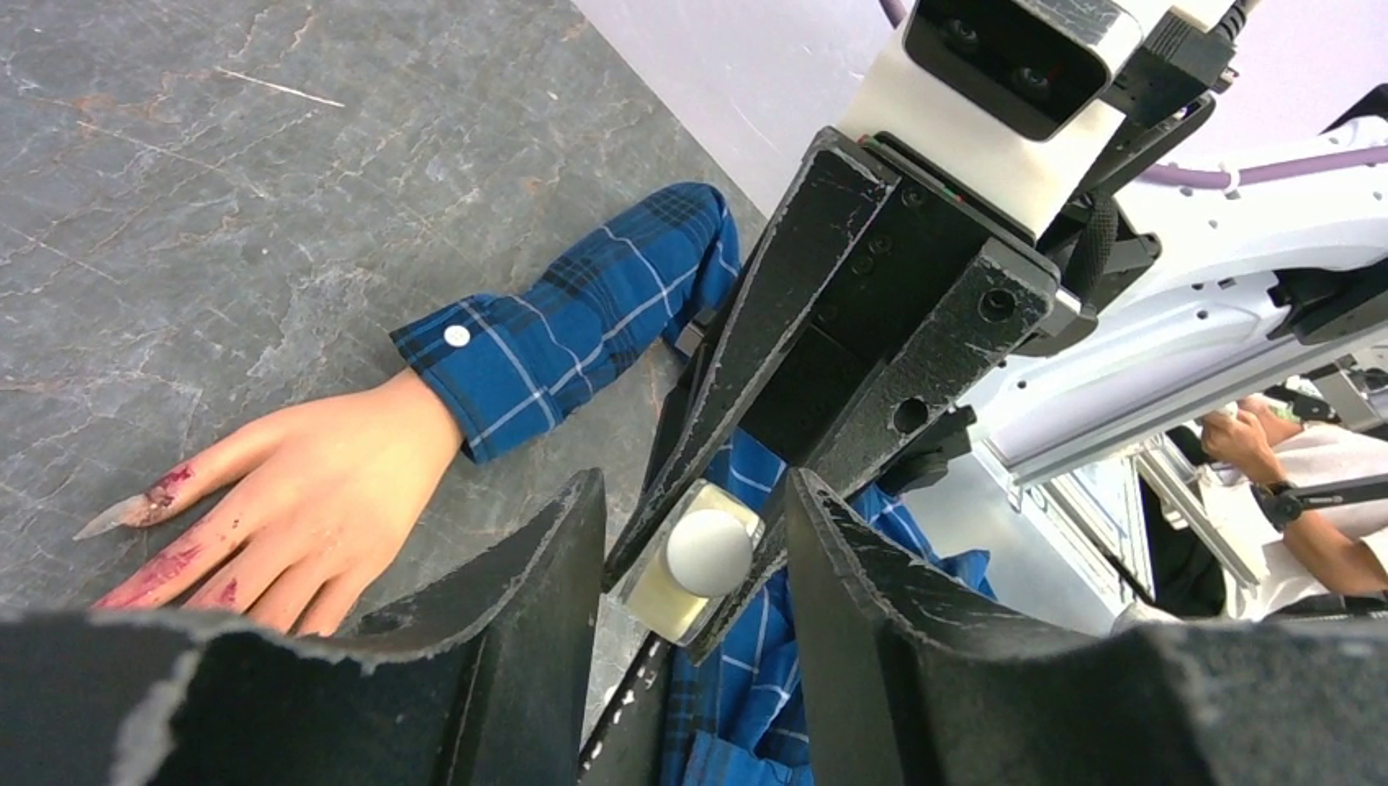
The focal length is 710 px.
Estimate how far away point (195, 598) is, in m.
0.265
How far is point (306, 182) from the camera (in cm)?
41.1
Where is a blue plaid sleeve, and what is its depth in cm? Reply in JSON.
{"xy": [518, 356], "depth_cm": 38.1}
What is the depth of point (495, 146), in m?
0.533
